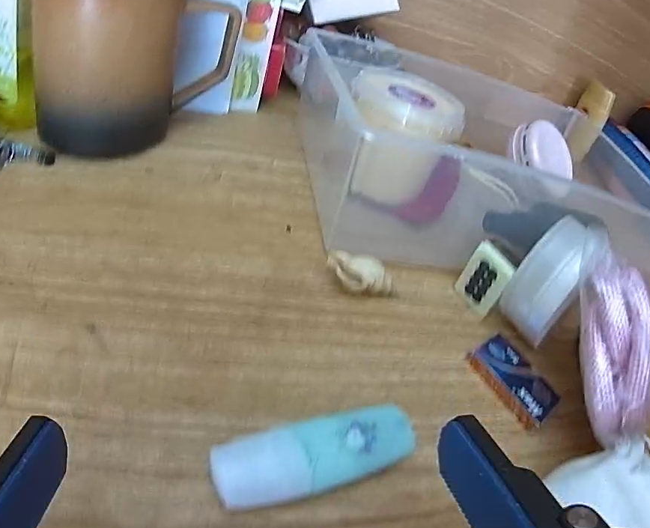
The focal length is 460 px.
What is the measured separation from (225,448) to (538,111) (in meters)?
0.362

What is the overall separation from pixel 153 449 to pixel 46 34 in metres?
0.208

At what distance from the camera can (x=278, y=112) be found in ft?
1.119

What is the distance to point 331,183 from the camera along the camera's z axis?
22.7 cm

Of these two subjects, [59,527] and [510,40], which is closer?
[59,527]

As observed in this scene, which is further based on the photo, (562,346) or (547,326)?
(562,346)

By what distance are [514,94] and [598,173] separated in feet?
0.317

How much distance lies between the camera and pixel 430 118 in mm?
233

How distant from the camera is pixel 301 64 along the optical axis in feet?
1.092

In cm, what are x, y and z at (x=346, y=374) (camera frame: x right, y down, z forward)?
(0.9, 4.4, 18.2)

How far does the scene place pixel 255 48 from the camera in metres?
0.298

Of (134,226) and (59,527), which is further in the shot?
(134,226)

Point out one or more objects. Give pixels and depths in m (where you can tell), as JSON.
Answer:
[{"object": "brown lidded mug", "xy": [105, 55], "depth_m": 0.198}, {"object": "clear plastic bin", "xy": [621, 212]}, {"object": "shell", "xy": [359, 275], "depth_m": 0.212}, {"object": "bagged pink cord", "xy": [618, 347]}, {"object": "small blue packet", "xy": [517, 380], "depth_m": 0.196}, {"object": "frosted jar", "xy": [550, 279], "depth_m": 0.190}]

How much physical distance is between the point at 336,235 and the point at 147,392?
116 mm

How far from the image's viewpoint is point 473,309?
0.233m

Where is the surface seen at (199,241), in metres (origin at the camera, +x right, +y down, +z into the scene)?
(-0.060, -0.011, 0.214)

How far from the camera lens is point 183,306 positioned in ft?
0.597

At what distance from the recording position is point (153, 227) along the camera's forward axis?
21.2cm
